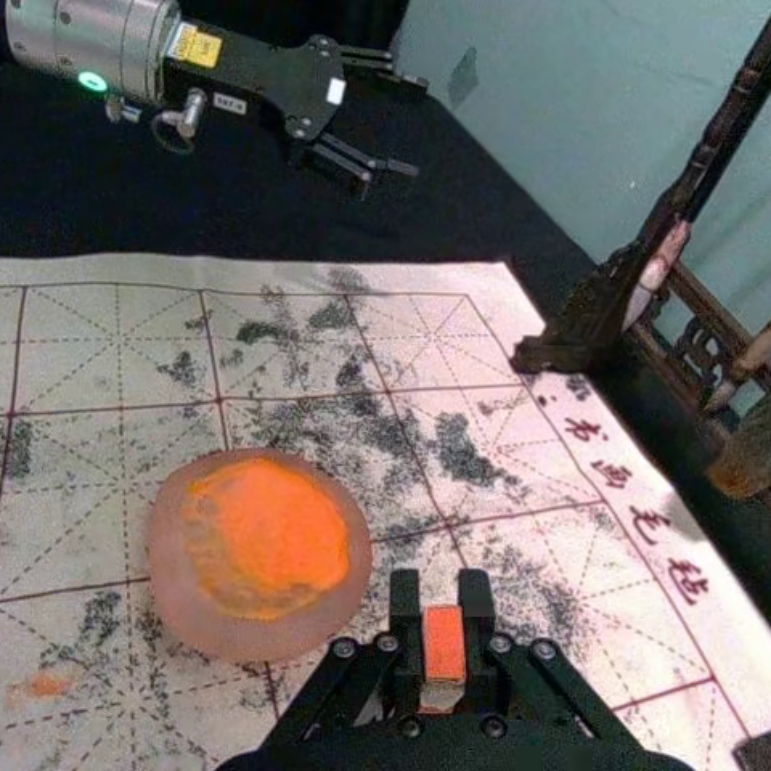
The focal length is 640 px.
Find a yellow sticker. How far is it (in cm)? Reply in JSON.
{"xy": [193, 47], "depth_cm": 34.3}
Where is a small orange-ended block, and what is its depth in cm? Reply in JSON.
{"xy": [442, 691], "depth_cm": 13.8}
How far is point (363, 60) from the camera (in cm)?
38.5
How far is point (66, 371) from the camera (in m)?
0.332
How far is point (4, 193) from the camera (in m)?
0.435
